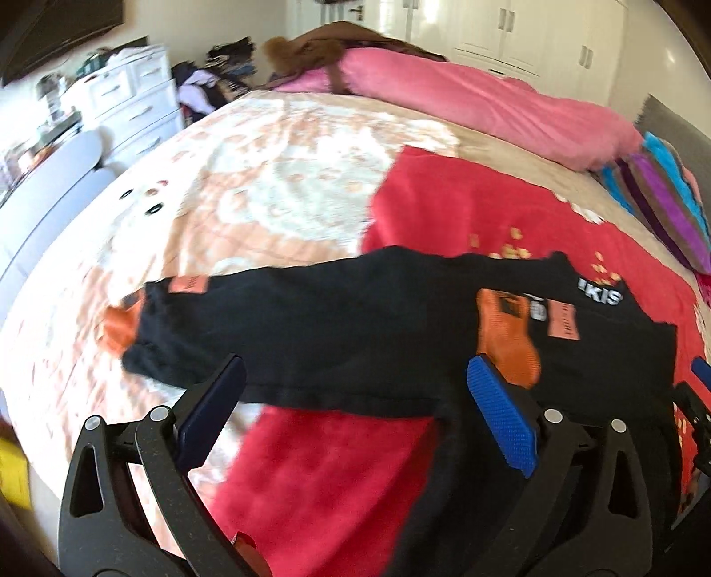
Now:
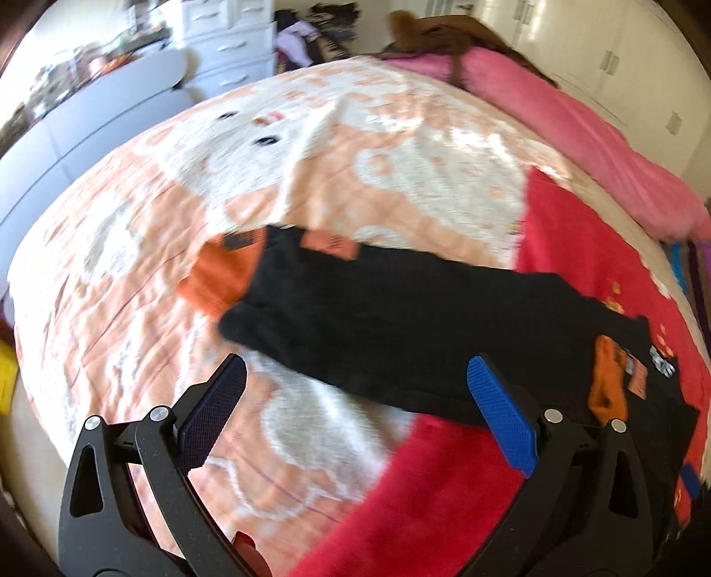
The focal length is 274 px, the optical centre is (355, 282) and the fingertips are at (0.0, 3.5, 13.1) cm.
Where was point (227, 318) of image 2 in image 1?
[124, 357]
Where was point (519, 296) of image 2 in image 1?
[358, 280]
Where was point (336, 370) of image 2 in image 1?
[191, 379]
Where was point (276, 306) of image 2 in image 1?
[153, 341]
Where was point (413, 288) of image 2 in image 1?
[246, 302]
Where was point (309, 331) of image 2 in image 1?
[171, 354]
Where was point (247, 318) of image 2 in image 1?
[135, 354]
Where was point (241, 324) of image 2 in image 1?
[131, 360]
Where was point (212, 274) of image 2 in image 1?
[115, 329]
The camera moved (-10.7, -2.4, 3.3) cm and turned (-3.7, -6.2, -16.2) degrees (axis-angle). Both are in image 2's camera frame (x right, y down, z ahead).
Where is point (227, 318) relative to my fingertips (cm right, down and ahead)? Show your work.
Match in image 1: (124, 357)
Lens distortion: too large to triangulate
Depth by eye ≈ 15.6 cm
Right of the camera ≈ -7.9 cm
Down from the camera ≈ 2.2 cm
From the fingertips = (right, down, depth) − fingertips = (-7.9, 2.2, 15.6) − (0.0, 3.5, 13.1) = (-7.9, -1.3, 2.5) cm
Between the fingers? no
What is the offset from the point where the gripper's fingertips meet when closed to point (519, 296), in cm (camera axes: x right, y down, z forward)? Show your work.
Match in image 1: (358, 280)
Lens distortion: too large to triangulate
Depth by eye ≈ 19.6 cm
Right of the camera ≈ 13.5 cm
Down from the camera ≈ 1.1 cm
From the fingertips = (right, down, depth) − fingertips = (13.5, 1.1, 19.6) − (0.0, 3.5, 13.1) = (13.5, -2.4, 6.5) cm
Between the fingers? no
